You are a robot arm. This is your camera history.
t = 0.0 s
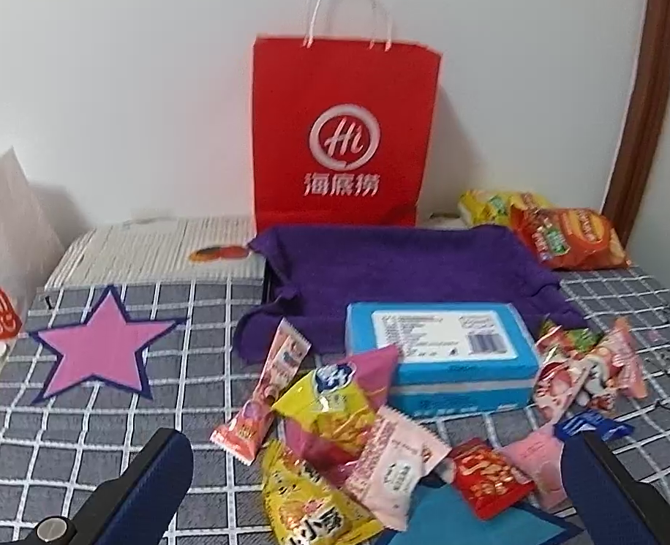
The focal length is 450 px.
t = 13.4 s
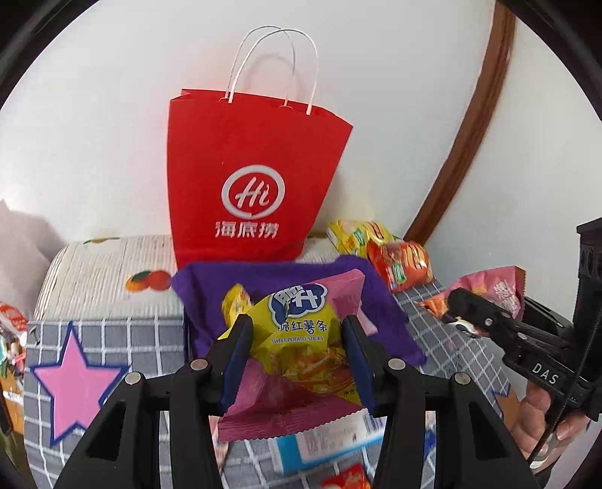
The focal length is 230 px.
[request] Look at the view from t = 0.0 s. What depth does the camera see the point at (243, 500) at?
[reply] 27.9 cm
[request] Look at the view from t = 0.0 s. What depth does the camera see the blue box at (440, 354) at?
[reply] 34.2 cm
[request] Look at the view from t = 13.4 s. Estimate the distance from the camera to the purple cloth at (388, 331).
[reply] 35.2 cm
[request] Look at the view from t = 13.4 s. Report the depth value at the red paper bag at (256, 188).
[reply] 28.7 cm
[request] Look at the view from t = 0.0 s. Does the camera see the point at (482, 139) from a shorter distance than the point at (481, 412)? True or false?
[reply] false
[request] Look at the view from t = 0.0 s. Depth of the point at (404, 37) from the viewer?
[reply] 59.4 cm
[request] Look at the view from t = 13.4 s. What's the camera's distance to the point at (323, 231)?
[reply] 56.3 cm
